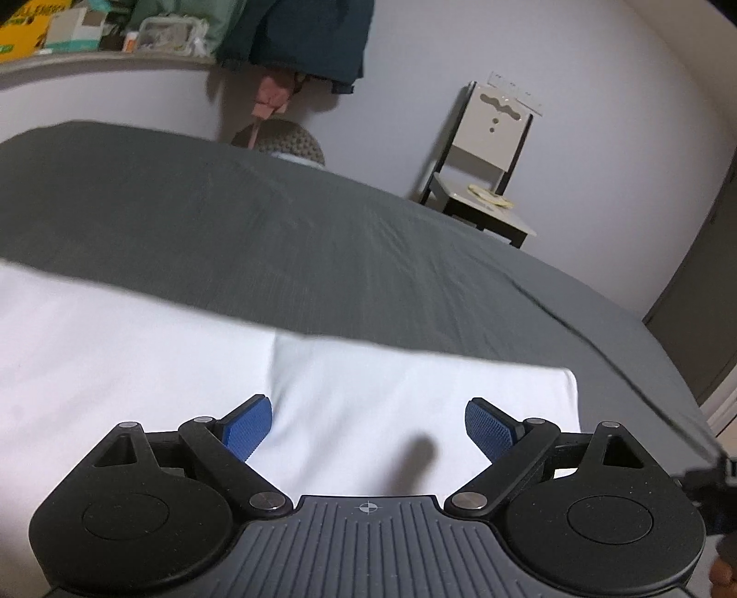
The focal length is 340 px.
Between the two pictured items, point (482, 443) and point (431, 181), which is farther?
point (431, 181)

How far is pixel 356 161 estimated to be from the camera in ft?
5.014

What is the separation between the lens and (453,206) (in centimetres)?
119.4

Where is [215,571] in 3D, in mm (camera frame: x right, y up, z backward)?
(-25, -43, -43)

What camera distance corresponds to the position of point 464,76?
128.1 centimetres

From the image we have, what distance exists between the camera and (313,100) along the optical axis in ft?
4.445

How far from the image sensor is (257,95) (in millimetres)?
1027

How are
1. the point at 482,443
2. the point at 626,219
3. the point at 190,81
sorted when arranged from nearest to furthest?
1. the point at 482,443
2. the point at 190,81
3. the point at 626,219

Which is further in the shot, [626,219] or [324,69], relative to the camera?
[626,219]

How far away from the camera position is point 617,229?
64.40 inches

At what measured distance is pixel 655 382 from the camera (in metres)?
0.370

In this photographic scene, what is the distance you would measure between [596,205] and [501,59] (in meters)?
0.953

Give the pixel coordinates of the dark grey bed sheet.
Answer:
(276, 229)

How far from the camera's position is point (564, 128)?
4.491 feet

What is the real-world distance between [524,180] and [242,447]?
1.820 metres

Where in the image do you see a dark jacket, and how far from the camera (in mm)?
[300, 36], 889 mm

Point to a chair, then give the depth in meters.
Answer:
(489, 136), 1.385 meters

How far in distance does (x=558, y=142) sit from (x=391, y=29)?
98.7cm

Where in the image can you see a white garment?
(184, 349)

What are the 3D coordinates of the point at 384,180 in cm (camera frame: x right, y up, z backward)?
(8.7, 65.3, -157.7)

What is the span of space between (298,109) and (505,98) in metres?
0.966
